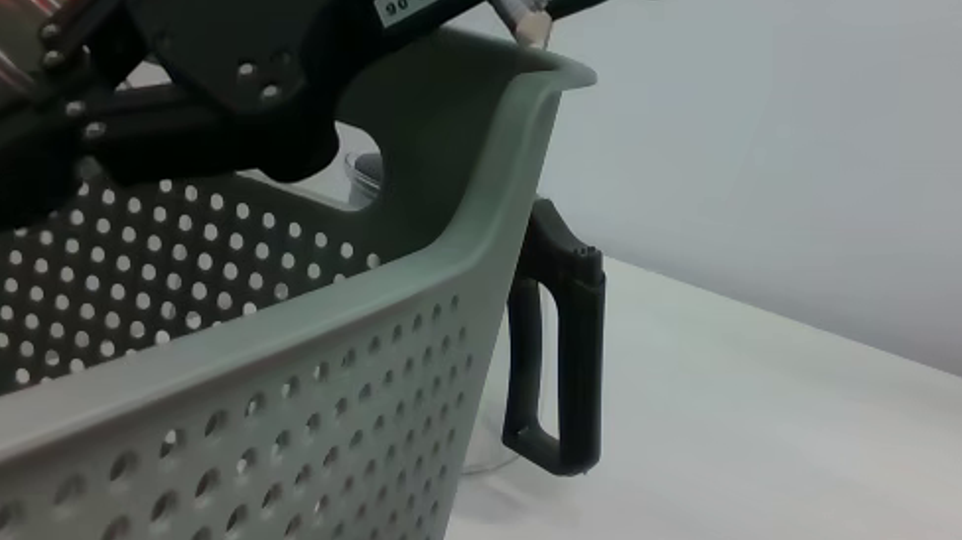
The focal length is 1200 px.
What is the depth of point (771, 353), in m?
0.772
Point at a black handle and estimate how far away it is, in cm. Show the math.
Position in the image: (556, 261)
Edge pixels: (551, 471), (558, 213)
Apparent size = √((558 - 551)² + (471 - 213)²) = 258 px
Physical size ≈ 10.5 cm
Depth = focal length × physical size / apparent size = 1200 × 10.5 / 258 = 48.8 cm
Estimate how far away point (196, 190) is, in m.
0.390
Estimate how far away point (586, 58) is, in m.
0.921
